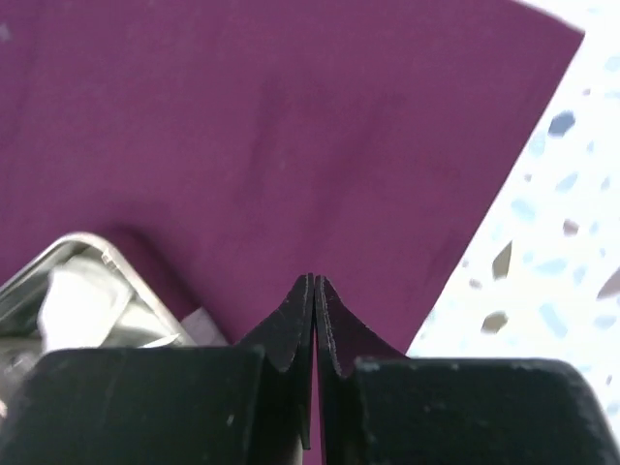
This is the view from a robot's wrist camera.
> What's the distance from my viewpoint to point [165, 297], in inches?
10.1 inches.
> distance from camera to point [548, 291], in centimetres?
Around 25.4 centimetres.
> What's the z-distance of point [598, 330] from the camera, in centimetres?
Somewhere near 25.8 centimetres.
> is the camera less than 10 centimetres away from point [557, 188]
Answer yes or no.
no
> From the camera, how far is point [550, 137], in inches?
The camera is 9.0 inches from point [550, 137].
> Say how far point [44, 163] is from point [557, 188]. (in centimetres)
The distance is about 34.3 centimetres.
